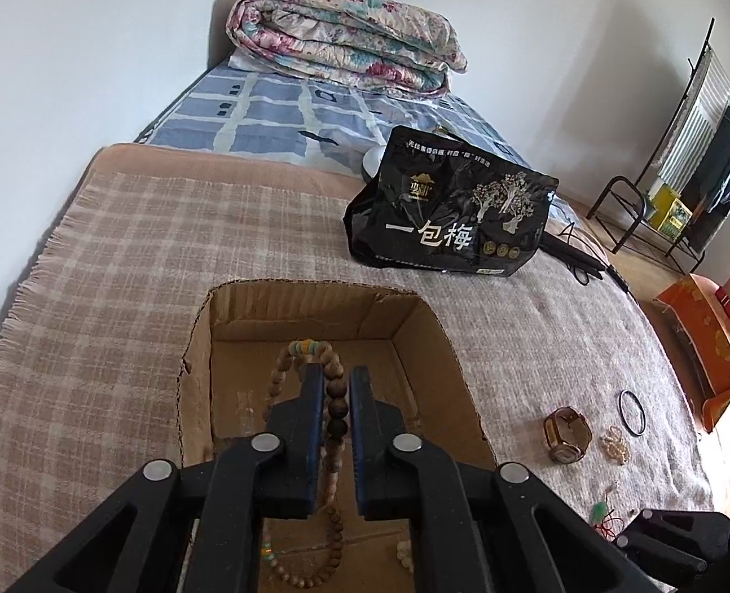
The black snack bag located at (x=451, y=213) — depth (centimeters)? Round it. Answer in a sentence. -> Along the camera's viewing axis, the black snack bag located at (x=451, y=213) is 35 centimeters out.
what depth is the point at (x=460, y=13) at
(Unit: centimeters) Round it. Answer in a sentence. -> Seen from the camera, the point at (x=460, y=13) lies at a depth of 110 centimeters.
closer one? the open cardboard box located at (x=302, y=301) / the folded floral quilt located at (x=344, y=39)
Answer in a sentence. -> Comparing the open cardboard box located at (x=302, y=301) with the folded floral quilt located at (x=344, y=39), the nearer to the camera is the open cardboard box.
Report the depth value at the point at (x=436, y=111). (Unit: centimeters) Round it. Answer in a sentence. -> In this image, the depth of the point at (x=436, y=111) is roughly 104 centimeters.
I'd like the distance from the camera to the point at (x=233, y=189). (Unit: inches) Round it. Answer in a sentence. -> In this image, the depth of the point at (x=233, y=189) is roughly 15 inches.
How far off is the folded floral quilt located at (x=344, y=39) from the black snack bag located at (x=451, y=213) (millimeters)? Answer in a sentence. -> A straight line from the black snack bag located at (x=451, y=213) to the folded floral quilt located at (x=344, y=39) would be 813 millimeters long.
